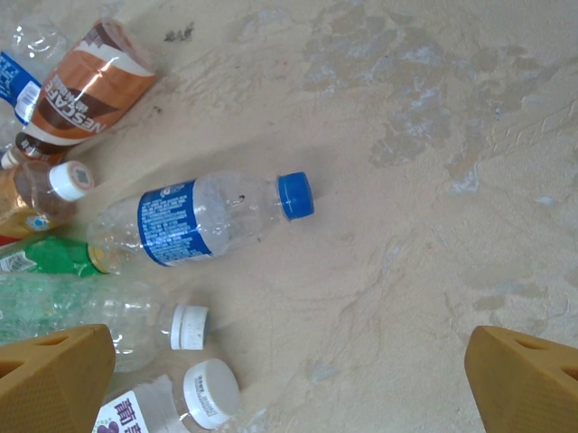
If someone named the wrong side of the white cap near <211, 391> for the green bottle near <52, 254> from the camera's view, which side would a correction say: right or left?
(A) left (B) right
(A) left
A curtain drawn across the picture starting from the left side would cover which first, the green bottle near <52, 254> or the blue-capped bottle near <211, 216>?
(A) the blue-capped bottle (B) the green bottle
(B) the green bottle
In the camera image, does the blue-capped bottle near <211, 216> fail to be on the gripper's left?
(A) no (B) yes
(A) no
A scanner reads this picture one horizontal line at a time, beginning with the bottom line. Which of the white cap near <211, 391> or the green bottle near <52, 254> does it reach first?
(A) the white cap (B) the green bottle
(A) the white cap
